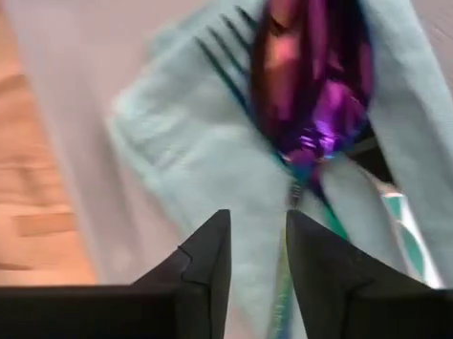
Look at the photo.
How far is the green fork at 234,88 laterally from where the fingertips are? I need it in cm. A rough figure will do. Spell it out. one centimetre to the left
Fingertips to the iridescent purple metal spoon at 314,79, what's the distance? I need it in cm. A rough figure will do. Spell it out. six centimetres
Does the folded teal cloth napkin at 181,161 lie on the left-hand or right-hand side of the gripper? left
What forward advance puts the fingertips level with the green fork at 234,88? I need it in cm. A rough figure will do. Spell it out. four centimetres
From the hand camera, give the green fork at 234,88's vertical offset from the gripper centerline. I need it in cm. A rough figure will do. Spell it out. four centimetres up
How far ahead, along the approach direction, is the folded teal cloth napkin at 181,161 from the gripper fingers? I need it in cm. A rough figure will do. Spell it out. four centimetres
How far is the folded teal cloth napkin at 181,161 displaced vertically from the end effector's aim, in the end effector frame? I need it in cm. A rough figure will do. Spell it out. one centimetre up
